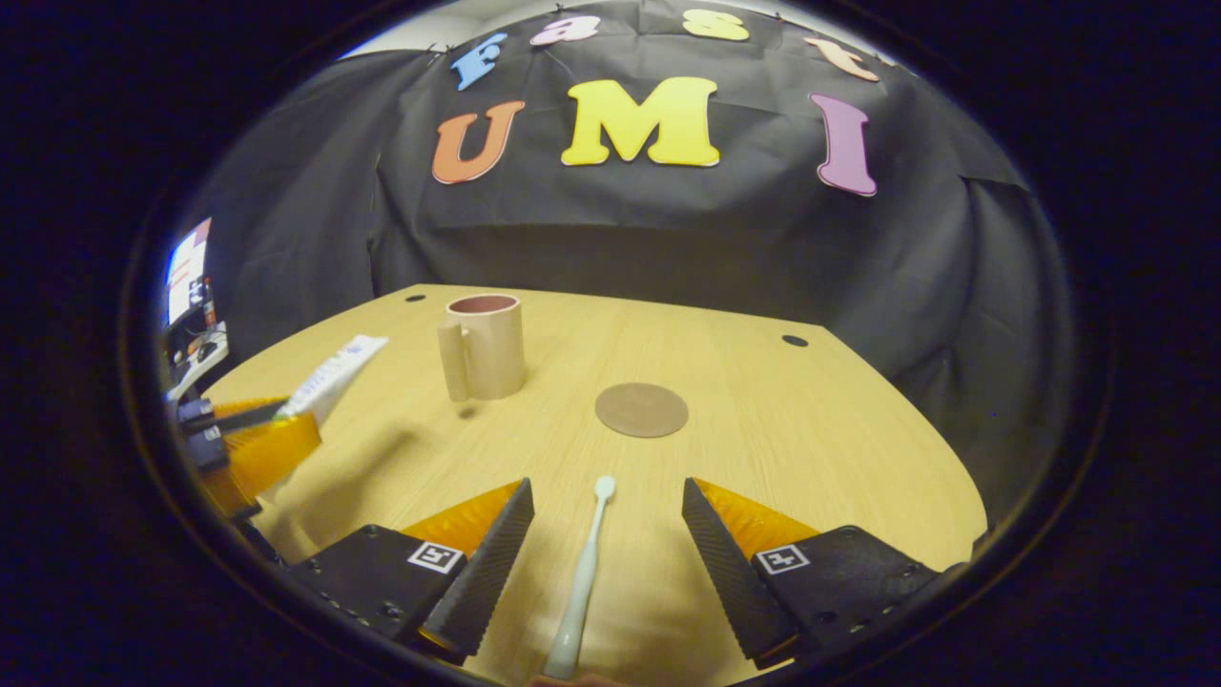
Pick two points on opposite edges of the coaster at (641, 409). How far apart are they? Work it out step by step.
Actual size ≈ 9.7 cm
Opposite edges: (595, 410), (688, 410)
Apparent size = 688 - 595 = 93 px
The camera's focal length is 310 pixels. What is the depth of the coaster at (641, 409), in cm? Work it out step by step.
Distance = focal length · actual size / apparent size = 310 · 9.7 / 93 = 32.3 cm
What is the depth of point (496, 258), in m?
0.742
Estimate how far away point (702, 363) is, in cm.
42.9
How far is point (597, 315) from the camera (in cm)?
59.4
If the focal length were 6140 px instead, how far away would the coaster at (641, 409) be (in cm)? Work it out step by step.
Distance = focal length · actual size / apparent size = 6140 · 9.7 / 93 = 640.4 cm
